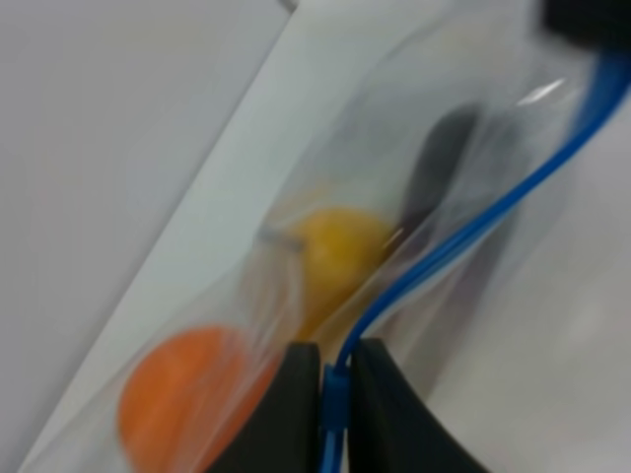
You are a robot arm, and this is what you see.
How much is the distance from point (401, 201) to point (207, 217)? Use m. Tell me briefly.
Roughly 0.151 metres.
How far away from the viewer does point (292, 169) sit? Use m. Tell me briefly.
Depth: 0.355 metres.
Between point (207, 217) and point (476, 214), which is nearer the lens? Answer in a sentence.
It's point (476, 214).
